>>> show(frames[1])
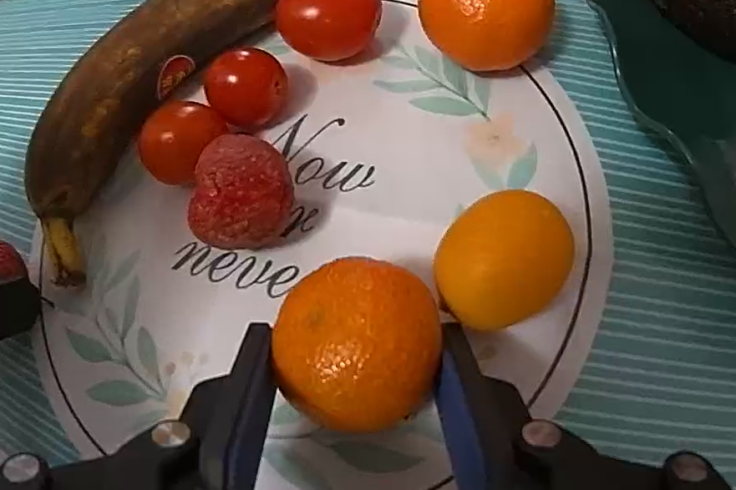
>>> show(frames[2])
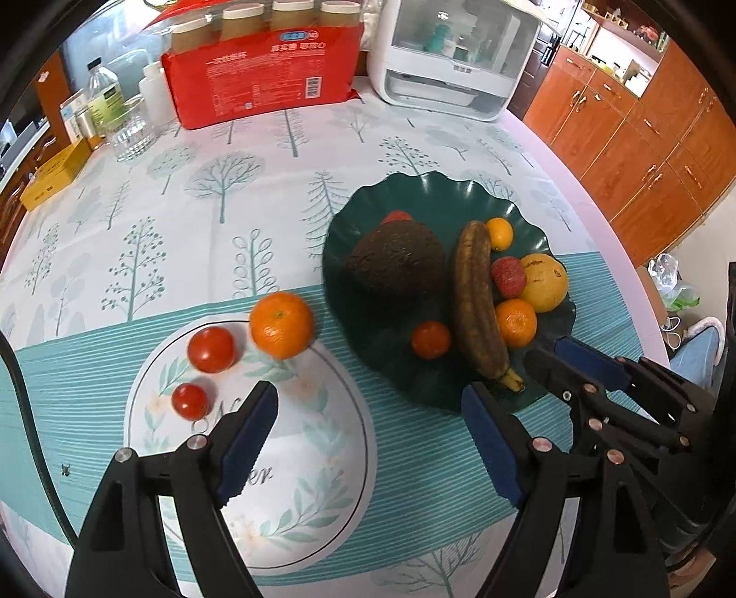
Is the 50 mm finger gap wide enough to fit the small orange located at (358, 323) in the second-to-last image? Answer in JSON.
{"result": true}
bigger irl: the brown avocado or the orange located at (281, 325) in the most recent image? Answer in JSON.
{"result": "brown avocado"}
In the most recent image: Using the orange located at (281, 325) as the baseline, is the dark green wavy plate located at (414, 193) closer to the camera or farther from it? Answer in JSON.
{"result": "farther"}
